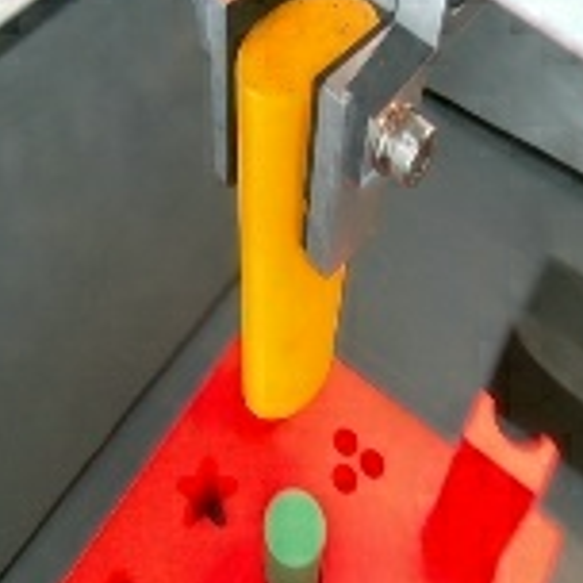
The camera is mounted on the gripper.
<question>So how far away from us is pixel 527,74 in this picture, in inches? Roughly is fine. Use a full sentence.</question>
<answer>In camera coordinates, pixel 527,74 has a depth of 24 in.</answer>
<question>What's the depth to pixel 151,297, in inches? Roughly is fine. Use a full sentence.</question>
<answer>In this image, the depth of pixel 151,297 is roughly 19 in.</answer>
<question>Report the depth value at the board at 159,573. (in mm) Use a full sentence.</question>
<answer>In camera coordinates, the board at 159,573 has a depth of 353 mm.</answer>
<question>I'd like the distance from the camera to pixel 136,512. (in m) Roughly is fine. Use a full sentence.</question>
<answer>From where the picture was taken, pixel 136,512 is about 0.37 m away.</answer>
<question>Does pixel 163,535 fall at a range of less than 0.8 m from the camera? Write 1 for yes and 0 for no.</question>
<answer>1</answer>
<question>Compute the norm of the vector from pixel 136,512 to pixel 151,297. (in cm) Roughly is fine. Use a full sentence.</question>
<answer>The distance from pixel 136,512 to pixel 151,297 is 14 cm.</answer>
